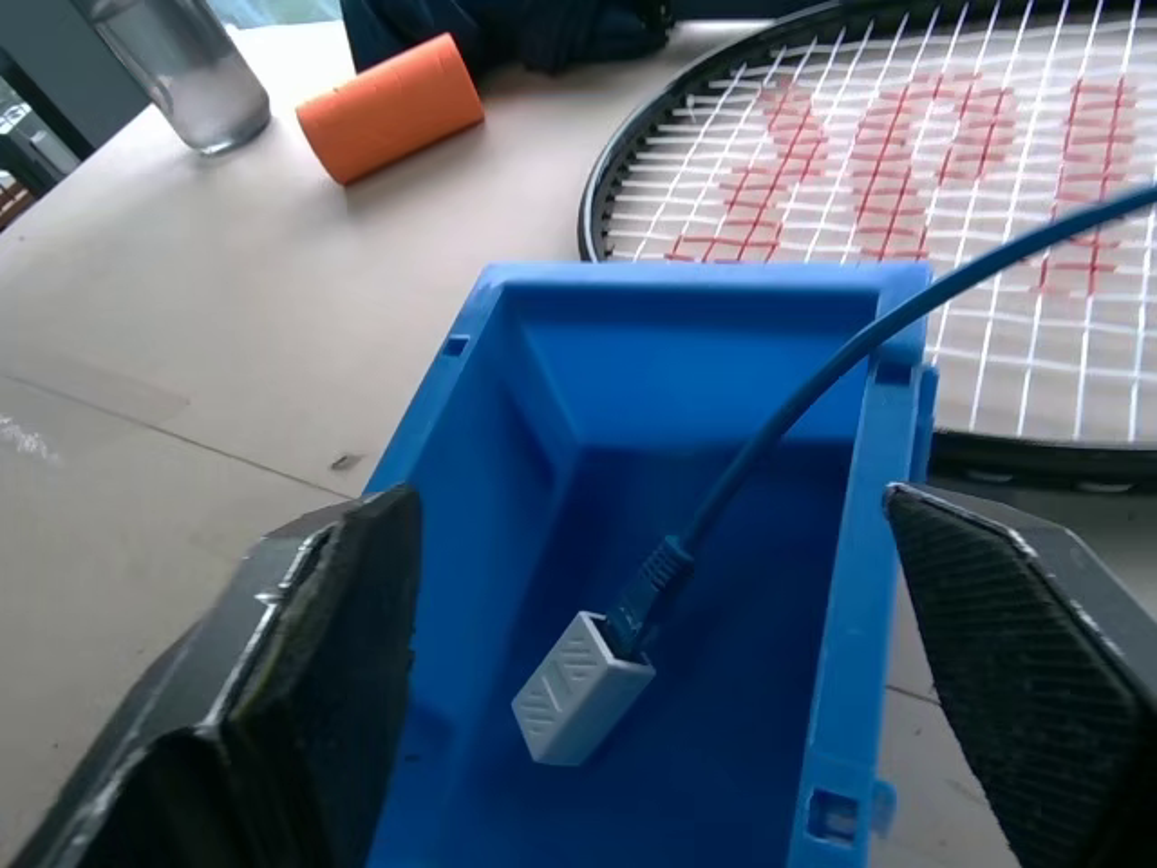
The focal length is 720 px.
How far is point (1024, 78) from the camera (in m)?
0.331
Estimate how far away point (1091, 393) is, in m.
0.228
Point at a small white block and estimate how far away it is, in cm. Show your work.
Pixel: (581, 688)
Opposite edges: (539, 665), (615, 724)
Apparent span = sqrt((615 - 539)**2 + (724 - 665)**2) = 96 px
Real span ~ 2.6 cm
Depth = focal length * real span / apparent span = 720 * 2.6 / 96 = 19.5 cm
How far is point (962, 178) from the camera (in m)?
0.307
